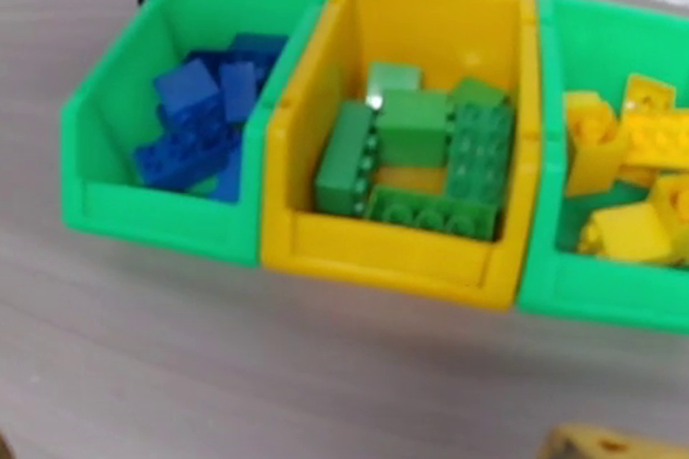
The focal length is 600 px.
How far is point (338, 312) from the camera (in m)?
0.29
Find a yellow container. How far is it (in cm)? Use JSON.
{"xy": [456, 29], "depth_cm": 34.4}
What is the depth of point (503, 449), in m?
0.23
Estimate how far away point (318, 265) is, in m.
0.27
